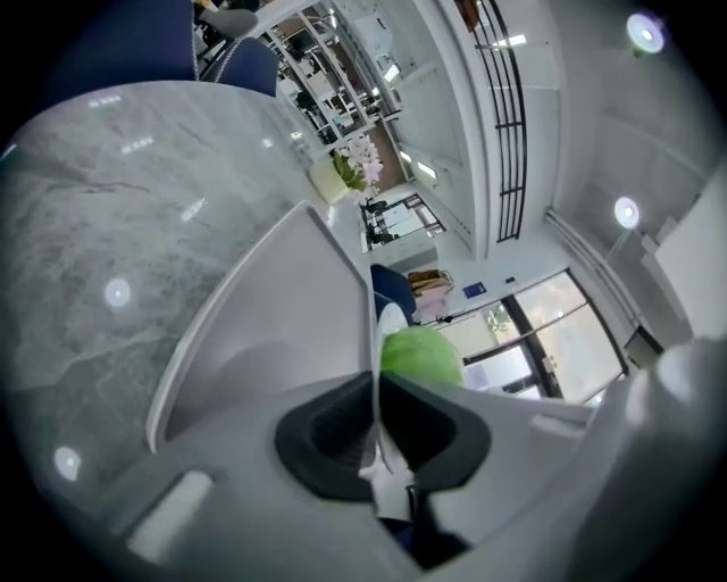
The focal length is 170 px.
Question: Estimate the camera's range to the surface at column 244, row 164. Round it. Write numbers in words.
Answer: twenty centimetres

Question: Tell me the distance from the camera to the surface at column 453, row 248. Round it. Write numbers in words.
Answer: four hundred twenty-three centimetres

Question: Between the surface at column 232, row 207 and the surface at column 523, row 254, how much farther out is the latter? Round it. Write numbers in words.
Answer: three hundred eleven centimetres

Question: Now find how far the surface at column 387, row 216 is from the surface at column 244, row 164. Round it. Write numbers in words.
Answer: five hundred eighty-seven centimetres

